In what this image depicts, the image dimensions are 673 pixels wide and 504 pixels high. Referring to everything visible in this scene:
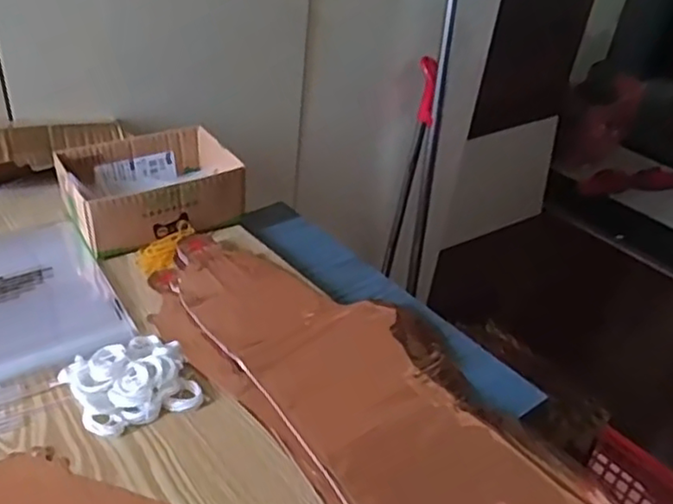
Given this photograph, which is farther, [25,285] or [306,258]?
[306,258]

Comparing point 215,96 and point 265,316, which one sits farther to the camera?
point 215,96

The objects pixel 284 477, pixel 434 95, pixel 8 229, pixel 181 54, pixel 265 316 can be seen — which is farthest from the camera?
pixel 434 95

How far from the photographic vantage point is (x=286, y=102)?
3.546 feet

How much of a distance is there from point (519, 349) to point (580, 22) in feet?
5.976

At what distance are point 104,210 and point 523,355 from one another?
620 millimetres

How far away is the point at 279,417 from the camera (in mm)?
533

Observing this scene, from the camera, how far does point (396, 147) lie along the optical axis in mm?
1267

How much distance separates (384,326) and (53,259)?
0.355 metres

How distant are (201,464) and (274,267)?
0.821 ft

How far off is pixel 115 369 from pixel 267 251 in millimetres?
243

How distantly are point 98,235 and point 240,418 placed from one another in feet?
0.863

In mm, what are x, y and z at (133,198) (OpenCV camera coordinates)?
(-211, -56, 668)

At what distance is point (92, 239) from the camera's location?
2.184 feet

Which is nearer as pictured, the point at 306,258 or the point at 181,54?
the point at 306,258

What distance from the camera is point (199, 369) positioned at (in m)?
0.567

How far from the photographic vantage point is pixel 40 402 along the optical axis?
1.699ft

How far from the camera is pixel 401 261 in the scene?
4.619ft

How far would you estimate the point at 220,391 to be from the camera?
0.551 m

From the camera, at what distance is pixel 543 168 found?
2438 mm

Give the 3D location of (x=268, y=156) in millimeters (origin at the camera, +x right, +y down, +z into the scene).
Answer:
(-116, -159, 1104)

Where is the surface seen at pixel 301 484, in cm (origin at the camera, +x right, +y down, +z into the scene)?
(-2.7, 17.3, 48.4)

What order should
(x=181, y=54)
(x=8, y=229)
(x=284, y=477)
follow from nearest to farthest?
(x=284, y=477) → (x=8, y=229) → (x=181, y=54)
